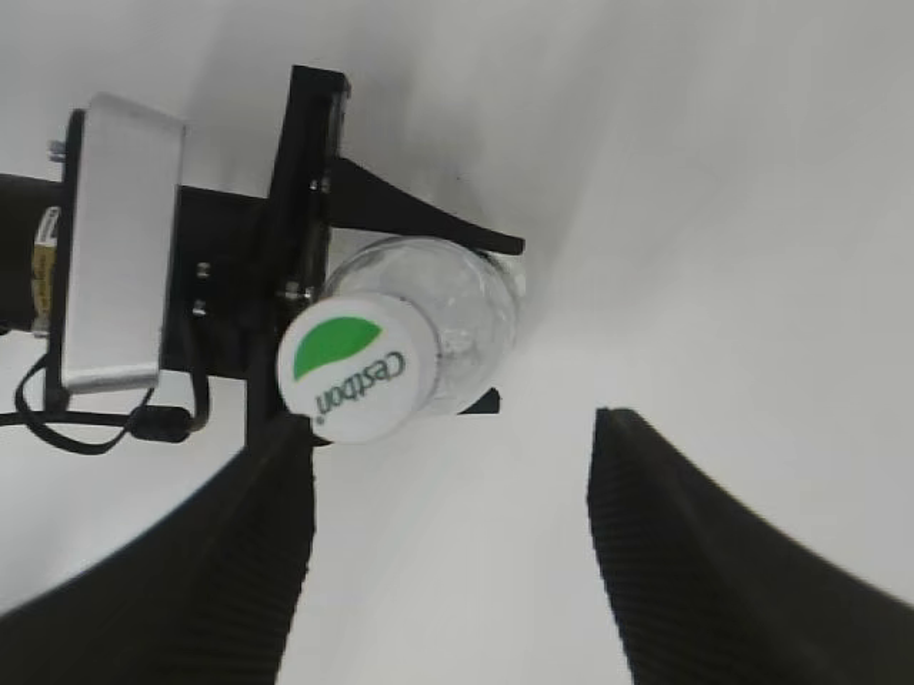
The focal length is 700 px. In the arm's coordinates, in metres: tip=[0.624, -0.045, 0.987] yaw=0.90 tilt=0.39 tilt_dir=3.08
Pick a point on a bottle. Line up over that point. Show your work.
Bottle: at (407, 334)
Going straight down, the gripper lands at: (546, 326)
Error right in the picture ≈ -0.012 m
Error up in the picture ≈ 0.021 m
Picture right, in the arm's axes = (cos(yaw), sin(yaw)) = (cos(0.90), sin(0.90)) = (0.622, 0.783)
Picture up, in the arm's axes = (-sin(yaw), cos(yaw)) = (-0.783, 0.622)
Move = error right · picture right + error up · picture up = -0.012 · (0.622, 0.783) + 0.021 · (-0.783, 0.622) = (-0.024, 0.004) m
New position = tip + move = (0.624, -0.045) + (-0.024, 0.004) = (0.600, -0.041) m
Length of the move = √((-0.024)² + 0.004²) = 0.024 m
Lined up to begin with (within 0.02 m)? 0.024 ≥ 0.02, so no
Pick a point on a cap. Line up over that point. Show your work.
Cap: at (357, 363)
Going straight down, the gripper lands at: (546, 326)
Error right in the picture ≈ -0.021 m
Error up in the picture ≈ 0.015 m (measured in the arm's xy plane; from this camera angle, the point appears below the landing spot)
Picture right, in the arm's axes = (cos(yaw), sin(yaw)) = (cos(0.90), sin(0.90)) = (0.622, 0.783)
Picture up, in the arm's axes = (-sin(yaw), cos(yaw)) = (-0.783, 0.622)
Move = error right · picture right + error up · picture up = -0.021 · (0.622, 0.783) + 0.015 · (-0.783, 0.622) = (-0.025, -0.007) m
New position = tip + move = (0.624, -0.045) + (-0.025, -0.007) = (0.599, -0.052) m
Length of the move = √((-0.025)² + (-0.007)²) = 0.026 m
Lined up to begin with (within 0.02 m)? 0.026 ≥ 0.02, so no
